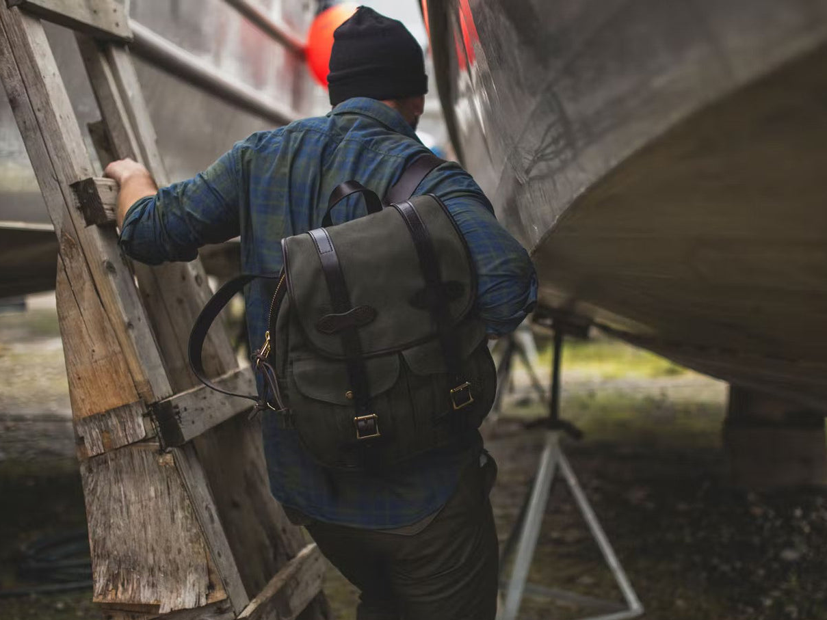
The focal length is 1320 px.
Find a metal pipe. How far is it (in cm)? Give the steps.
Pixel: (204, 75)
Edges: (131, 30), (297, 119)
Span in the image = √((297 - 131)² + (119 - 30)²) = 188 px
Physical span ≈ 54.6 cm
Distance = focal length · physical span / span in the image = 1320 · 54.6 / 188 = 383.4 cm
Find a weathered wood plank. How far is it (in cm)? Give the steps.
Pixel: (162, 282)
Edges: (111, 46), (237, 610)
Span in the image = √((237 - 111)² + (610 - 46)²) = 578 px
Physical span ≈ 114.9 cm
Distance = focal length · physical span / span in the image = 1320 · 114.9 / 578 = 262.4 cm
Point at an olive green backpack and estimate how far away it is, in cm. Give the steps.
Pixel: (373, 333)
Edges: (343, 469), (420, 158)
Span in the image = √((420 - 343)² + (469 - 158)²) = 320 px
Physical span ≈ 49.9 cm
Distance = focal length · physical span / span in the image = 1320 · 49.9 / 320 = 205.8 cm
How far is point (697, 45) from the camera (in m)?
1.58
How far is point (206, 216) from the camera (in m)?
2.20
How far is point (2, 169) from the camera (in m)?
2.95
